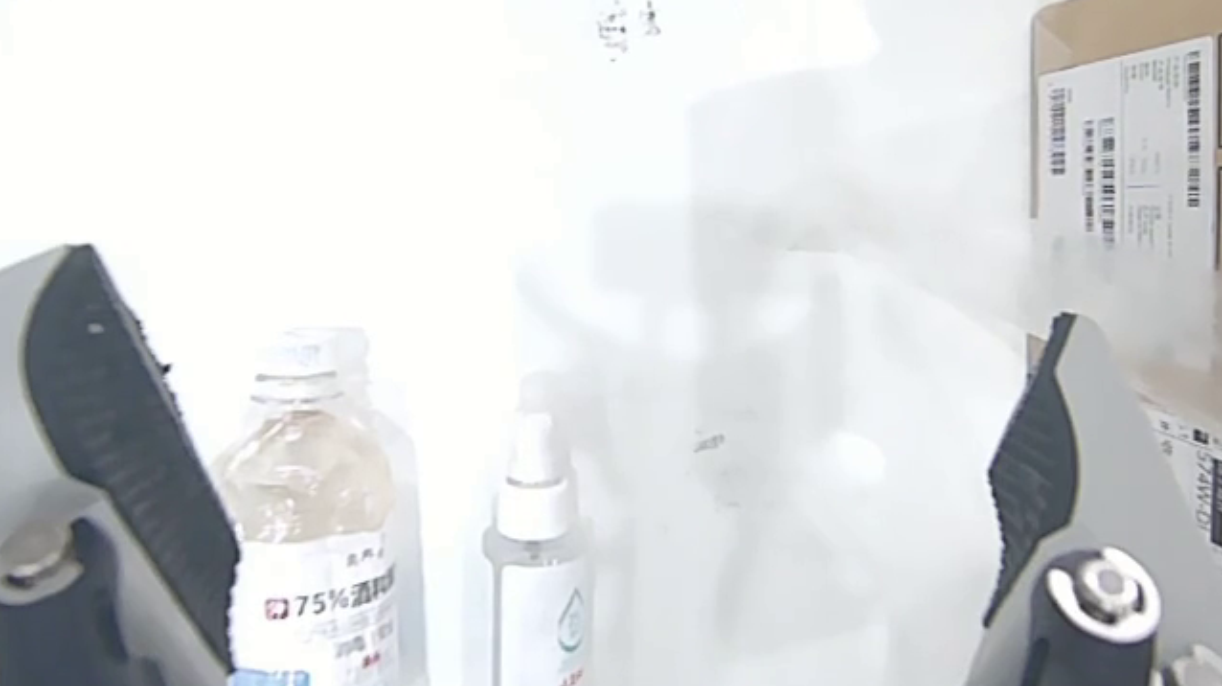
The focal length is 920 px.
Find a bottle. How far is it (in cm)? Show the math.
Location: (533, 547)
Edge pixels: (491, 599), (591, 598)
Apparent size = √((591 − 491)² + (599 − 598)²) = 100 px
Real size ≈ 3.7 cm
Distance from the camera = focal length × real size ÷ apparent size = 920 × 3.7 ÷ 100 = 34.0 cm
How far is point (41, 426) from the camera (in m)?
0.09
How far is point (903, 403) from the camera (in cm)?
37.3
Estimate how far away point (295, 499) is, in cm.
30.5
